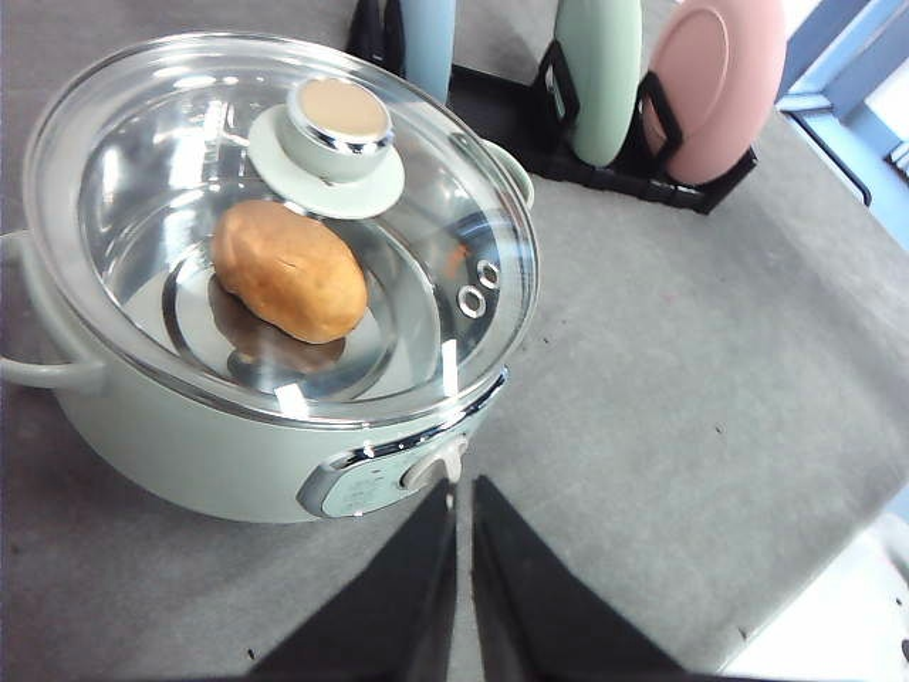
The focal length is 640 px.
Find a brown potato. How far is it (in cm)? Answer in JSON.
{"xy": [294, 273], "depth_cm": 34.1}
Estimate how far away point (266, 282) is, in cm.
34.3
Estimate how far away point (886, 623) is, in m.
0.501
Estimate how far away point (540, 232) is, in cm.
60.1
